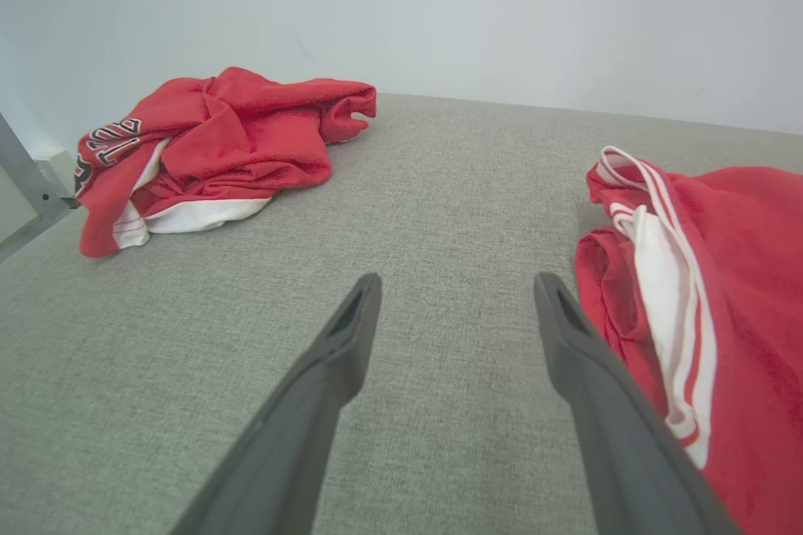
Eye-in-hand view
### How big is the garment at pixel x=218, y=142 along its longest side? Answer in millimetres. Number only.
204

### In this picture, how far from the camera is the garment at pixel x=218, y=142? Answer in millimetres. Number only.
234

